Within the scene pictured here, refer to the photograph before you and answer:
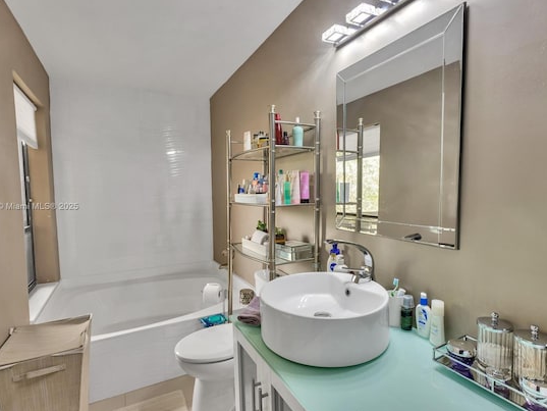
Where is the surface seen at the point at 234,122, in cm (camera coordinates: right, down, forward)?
(-37, -79, 284)

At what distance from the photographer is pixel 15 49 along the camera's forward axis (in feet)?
6.22

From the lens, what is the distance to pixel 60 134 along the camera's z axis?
9.46 feet

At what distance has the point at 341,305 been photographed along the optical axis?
1.26 m

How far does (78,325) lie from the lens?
1717mm

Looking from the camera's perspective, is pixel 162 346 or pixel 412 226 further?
pixel 162 346

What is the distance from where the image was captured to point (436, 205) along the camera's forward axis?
1.10 meters

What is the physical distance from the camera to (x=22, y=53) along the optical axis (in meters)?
2.04

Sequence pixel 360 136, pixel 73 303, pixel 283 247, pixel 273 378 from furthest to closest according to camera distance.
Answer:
pixel 73 303 > pixel 283 247 > pixel 360 136 > pixel 273 378

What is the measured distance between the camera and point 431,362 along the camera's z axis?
945 mm

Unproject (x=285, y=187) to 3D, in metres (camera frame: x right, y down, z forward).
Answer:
(0.07, -0.11, 1.77)

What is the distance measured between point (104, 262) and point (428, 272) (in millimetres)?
3110

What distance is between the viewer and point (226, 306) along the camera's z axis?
245 cm

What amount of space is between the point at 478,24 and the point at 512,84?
0.81 feet

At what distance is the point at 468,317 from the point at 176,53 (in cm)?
257

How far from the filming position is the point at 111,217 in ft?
10.3

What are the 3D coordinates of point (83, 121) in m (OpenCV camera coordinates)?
(-1.91, -0.84, 2.96)

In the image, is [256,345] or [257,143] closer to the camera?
[256,345]

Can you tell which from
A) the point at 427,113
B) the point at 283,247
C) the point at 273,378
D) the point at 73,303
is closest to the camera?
the point at 273,378

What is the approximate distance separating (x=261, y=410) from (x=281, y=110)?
5.67 ft

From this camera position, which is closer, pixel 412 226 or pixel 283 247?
pixel 412 226

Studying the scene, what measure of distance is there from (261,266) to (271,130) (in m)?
1.22

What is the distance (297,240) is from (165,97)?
2.40 m
